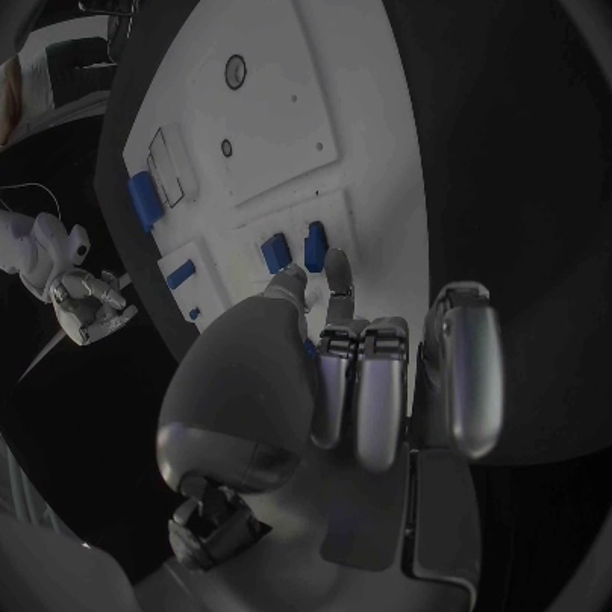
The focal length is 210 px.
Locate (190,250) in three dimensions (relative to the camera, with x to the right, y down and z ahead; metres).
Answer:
(-0.146, -0.056, 0.229)

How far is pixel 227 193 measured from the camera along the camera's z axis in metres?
0.167

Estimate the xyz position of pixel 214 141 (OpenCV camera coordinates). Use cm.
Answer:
(-8.0, -11.6, 14.6)

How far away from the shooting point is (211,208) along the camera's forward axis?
196 millimetres

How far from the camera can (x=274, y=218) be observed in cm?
15.9

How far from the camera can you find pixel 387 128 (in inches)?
4.05

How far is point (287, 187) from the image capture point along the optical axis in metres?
0.150

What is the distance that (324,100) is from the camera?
0.339 feet

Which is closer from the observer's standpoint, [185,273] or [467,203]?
[467,203]

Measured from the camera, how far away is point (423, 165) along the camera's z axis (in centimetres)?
10.5

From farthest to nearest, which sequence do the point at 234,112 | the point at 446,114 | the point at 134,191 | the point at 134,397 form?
the point at 134,397 → the point at 134,191 → the point at 234,112 → the point at 446,114

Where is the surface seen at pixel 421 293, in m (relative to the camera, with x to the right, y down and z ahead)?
(0.090, -0.008, 0.143)

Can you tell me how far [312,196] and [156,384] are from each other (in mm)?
1150

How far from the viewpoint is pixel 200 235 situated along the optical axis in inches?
8.88

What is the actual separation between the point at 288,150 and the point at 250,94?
4.7cm

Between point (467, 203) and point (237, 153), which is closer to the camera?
point (467, 203)

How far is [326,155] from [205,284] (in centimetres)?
20.0

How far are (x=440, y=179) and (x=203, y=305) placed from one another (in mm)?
294

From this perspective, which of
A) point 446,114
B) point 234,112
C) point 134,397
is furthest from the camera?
point 134,397

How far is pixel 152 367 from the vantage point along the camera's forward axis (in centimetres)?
85.1

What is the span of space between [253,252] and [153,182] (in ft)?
0.613

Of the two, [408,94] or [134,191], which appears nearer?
[408,94]

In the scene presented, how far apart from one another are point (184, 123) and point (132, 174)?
0.181 m
